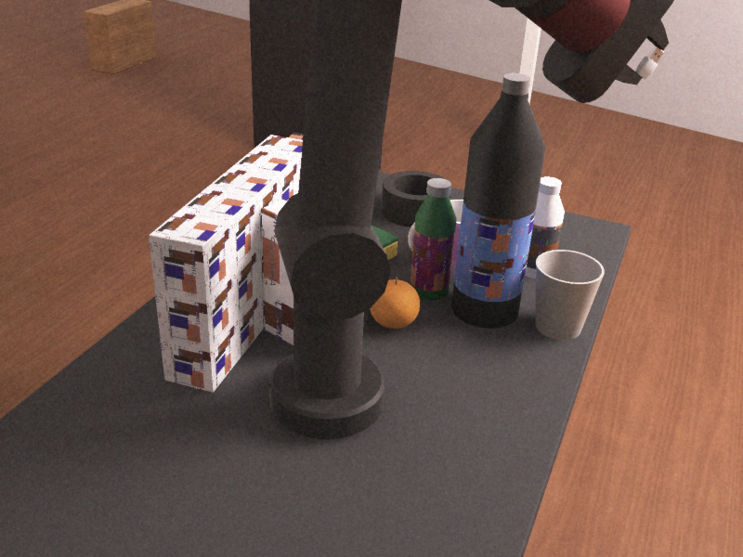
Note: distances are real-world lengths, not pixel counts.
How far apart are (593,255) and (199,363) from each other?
622 mm

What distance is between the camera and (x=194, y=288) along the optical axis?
835mm

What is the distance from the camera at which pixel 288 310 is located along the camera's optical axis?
96.3 cm

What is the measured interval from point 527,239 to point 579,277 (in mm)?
99

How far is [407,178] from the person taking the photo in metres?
1.314

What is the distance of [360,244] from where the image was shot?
29.17 inches

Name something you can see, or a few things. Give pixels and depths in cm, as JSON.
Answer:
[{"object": "box", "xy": [218, 265], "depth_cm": 85.0}, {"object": "bottle", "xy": [434, 242], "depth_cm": 103.8}]

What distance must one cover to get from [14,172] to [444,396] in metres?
2.361

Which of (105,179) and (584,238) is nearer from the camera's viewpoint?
(584,238)

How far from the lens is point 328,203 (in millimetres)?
732

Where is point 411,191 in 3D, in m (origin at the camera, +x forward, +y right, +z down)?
(1.329, 0.066, -0.142)

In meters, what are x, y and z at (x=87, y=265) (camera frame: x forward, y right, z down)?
(2.302, -0.802, -0.035)

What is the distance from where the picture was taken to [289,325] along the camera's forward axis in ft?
3.191

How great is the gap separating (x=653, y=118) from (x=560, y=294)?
2849 mm

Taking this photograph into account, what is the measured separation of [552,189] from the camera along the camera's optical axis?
3.559 feet

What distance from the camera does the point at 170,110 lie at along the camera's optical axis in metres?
3.397

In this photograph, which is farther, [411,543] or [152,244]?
[152,244]

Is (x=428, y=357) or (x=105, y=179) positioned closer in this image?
(x=428, y=357)
